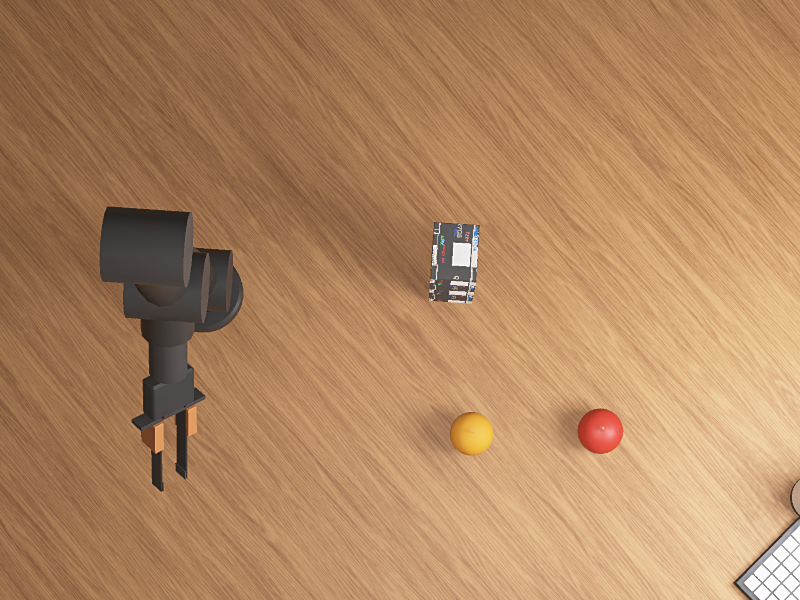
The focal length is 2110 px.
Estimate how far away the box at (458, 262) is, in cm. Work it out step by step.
Actual size ≈ 6.0 cm
Edge pixels: (431, 261), (476, 264)
Apparent size = √((476 - 431)² + (264 - 261)²) = 45 px
Depth = focal length × actual size / apparent size = 2110 × 6.0 / 45 = 281.3 cm
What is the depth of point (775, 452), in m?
2.966
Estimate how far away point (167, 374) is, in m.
2.587
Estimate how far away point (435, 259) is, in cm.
281.8
